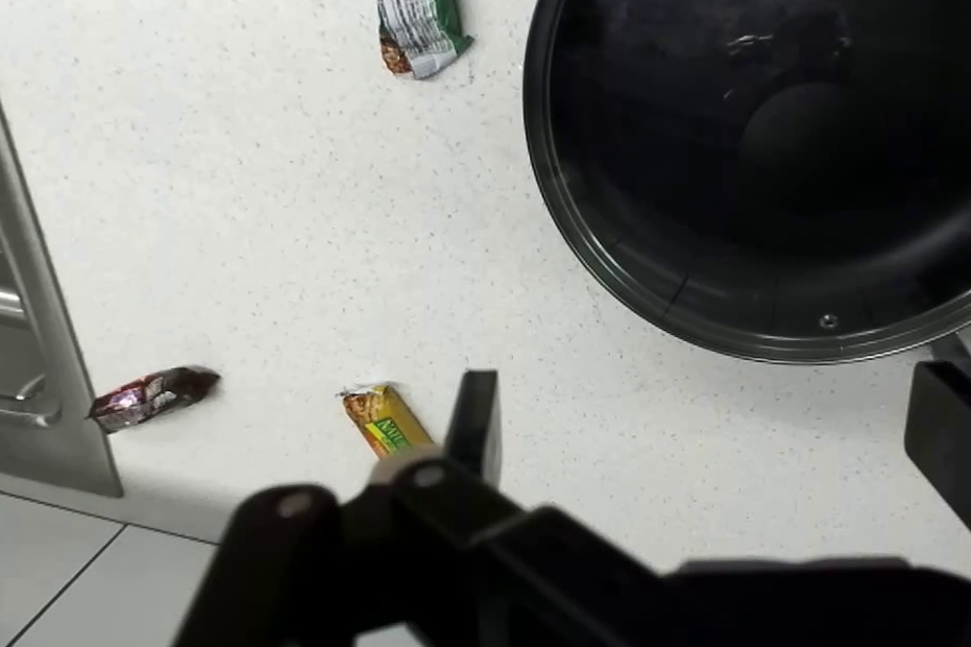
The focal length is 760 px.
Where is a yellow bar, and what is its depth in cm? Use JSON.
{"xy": [388, 418], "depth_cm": 57.9}
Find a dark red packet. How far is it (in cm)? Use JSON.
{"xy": [153, 398], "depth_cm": 62.7}
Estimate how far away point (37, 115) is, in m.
0.54
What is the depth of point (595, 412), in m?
0.56
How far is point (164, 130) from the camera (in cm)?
52.3
